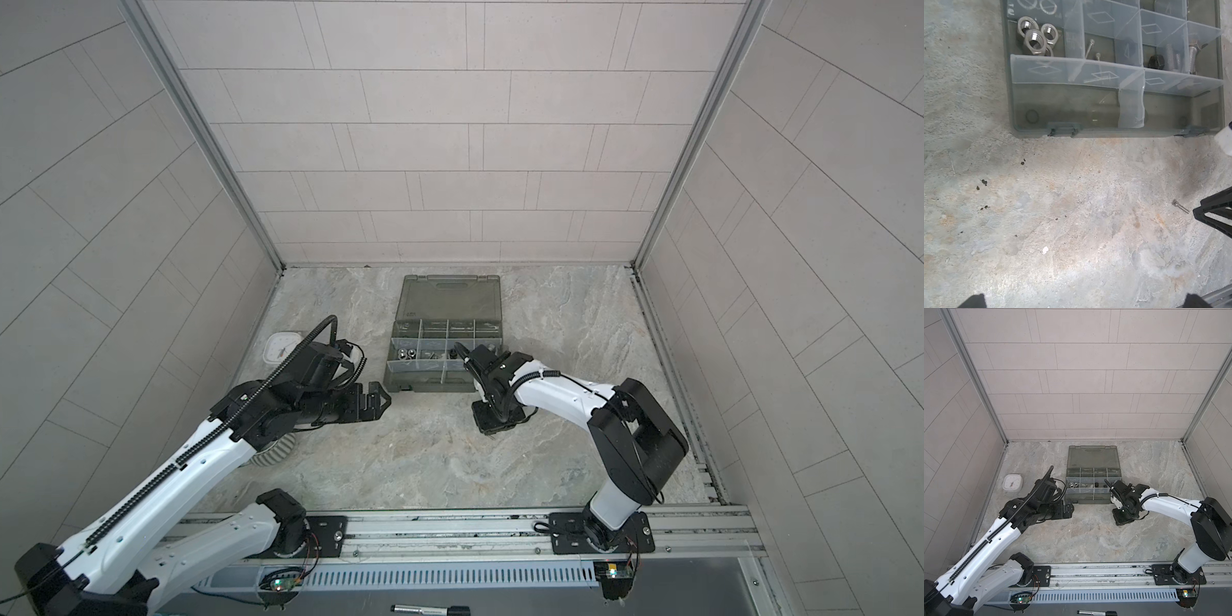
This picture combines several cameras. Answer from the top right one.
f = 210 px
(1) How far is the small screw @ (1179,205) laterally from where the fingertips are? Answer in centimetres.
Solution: 15.4 to the right
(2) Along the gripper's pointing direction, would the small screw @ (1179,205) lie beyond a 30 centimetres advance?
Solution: no
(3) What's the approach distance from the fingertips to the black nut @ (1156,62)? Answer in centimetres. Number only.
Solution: 28.1
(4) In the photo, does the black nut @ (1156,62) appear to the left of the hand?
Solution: no
